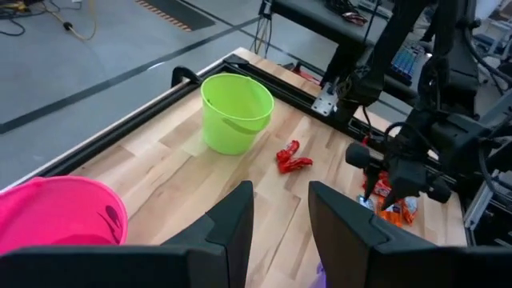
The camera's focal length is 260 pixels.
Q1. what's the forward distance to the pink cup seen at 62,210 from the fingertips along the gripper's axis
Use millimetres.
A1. The forward offset of the pink cup seen at 62,210 from the gripper's fingertips along the gripper's axis is 179 mm.

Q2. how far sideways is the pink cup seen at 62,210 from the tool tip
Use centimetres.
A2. Measured left/right from the fingertips, the pink cup seen at 62,210 sits 25.7 cm left.

